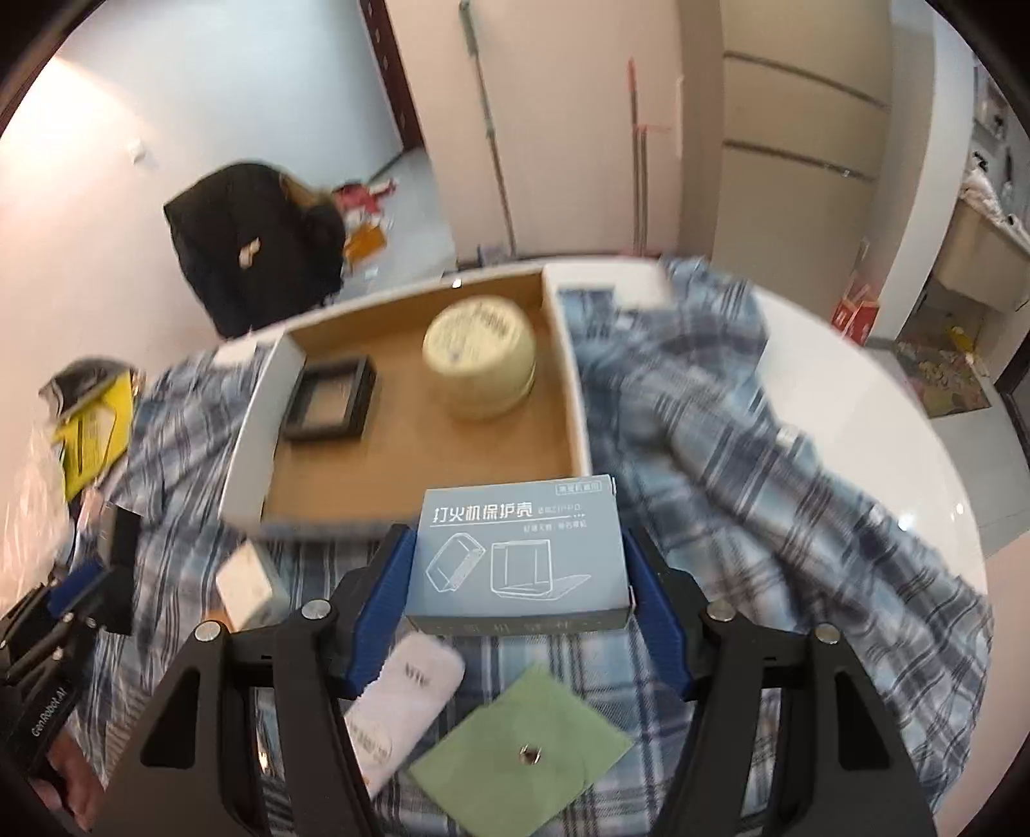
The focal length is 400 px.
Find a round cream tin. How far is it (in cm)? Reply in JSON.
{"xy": [479, 355], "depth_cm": 23.5}
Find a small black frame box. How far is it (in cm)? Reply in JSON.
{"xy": [331, 400], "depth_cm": 30.2}
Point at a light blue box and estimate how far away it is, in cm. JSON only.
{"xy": [518, 554], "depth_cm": 11.0}
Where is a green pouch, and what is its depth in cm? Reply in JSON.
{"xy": [521, 754], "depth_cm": 14.6}
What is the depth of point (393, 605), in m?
0.089
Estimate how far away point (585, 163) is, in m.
1.196
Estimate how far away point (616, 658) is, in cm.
17.5
